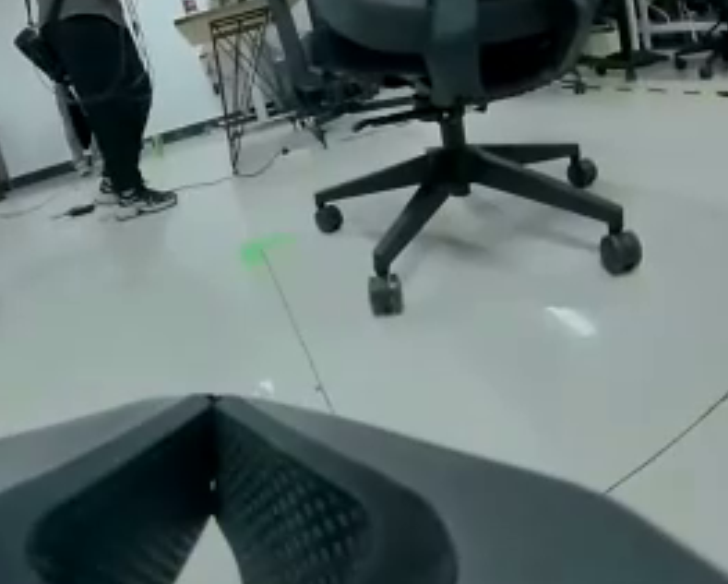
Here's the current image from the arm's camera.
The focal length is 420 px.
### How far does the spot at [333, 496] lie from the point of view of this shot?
I'd say 3.0 inches.

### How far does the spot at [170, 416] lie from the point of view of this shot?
I'd say 3.6 inches.

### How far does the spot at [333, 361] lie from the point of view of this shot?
I'd say 24.5 inches.

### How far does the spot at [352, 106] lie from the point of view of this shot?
I'd say 88.7 inches.

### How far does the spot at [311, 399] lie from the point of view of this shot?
I'd say 22.0 inches.

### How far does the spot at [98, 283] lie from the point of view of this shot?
I'd say 37.3 inches.

